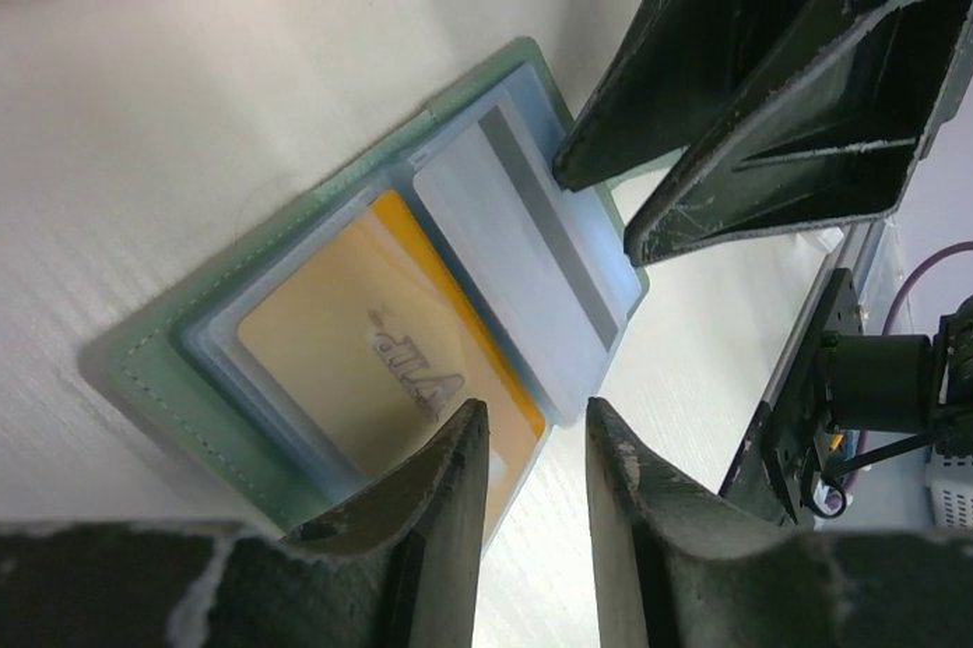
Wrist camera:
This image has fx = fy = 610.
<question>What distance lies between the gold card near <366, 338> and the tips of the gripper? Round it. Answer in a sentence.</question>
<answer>Right now, the gold card near <366, 338> is 4 centimeters from the gripper tips.</answer>
